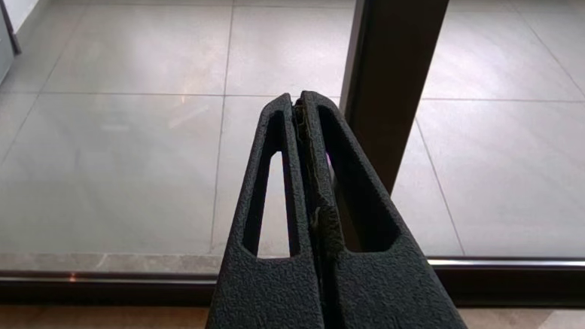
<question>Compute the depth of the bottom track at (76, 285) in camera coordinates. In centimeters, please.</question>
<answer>102.8 centimeters</answer>
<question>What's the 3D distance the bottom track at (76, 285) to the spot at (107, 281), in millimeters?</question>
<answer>65 millimeters</answer>
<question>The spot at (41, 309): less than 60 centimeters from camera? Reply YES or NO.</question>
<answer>NO</answer>
